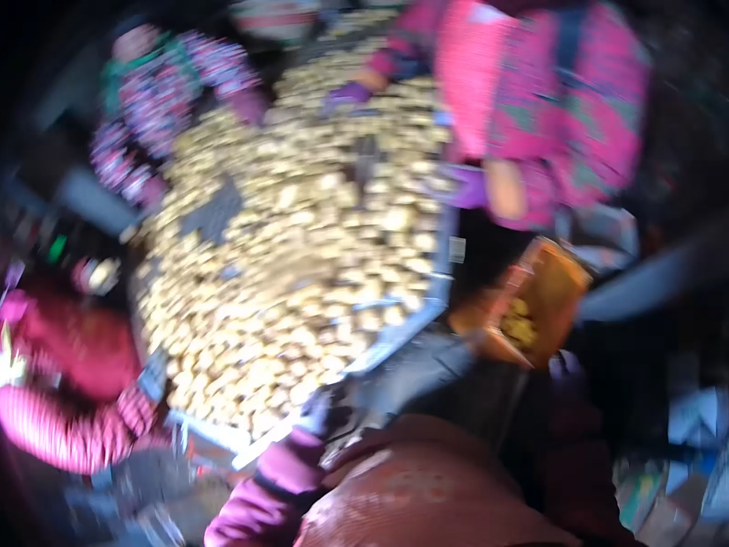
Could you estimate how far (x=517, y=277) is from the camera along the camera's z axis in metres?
0.61

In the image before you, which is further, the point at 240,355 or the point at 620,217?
the point at 620,217

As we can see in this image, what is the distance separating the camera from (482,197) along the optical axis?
1.396 feet

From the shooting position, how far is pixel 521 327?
87.3 cm

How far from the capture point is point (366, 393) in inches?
45.41

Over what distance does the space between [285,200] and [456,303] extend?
837 mm

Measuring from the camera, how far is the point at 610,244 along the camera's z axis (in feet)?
2.18

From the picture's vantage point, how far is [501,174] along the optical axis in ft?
1.27

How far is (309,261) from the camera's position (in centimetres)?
55.8

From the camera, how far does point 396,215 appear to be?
0.53 metres

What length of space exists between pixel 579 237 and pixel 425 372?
83.5 cm

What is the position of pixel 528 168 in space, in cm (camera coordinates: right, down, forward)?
(25.3, -17.3, 36.7)

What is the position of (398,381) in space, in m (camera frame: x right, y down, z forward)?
(0.140, 0.465, 1.140)

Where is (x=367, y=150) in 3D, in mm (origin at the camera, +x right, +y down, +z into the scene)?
(0, -299, 637)

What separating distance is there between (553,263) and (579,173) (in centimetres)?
38.4

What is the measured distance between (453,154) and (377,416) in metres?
1.07

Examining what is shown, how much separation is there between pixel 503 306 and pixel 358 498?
568 millimetres

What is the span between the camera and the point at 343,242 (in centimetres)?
54.8

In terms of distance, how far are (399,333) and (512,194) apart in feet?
0.98
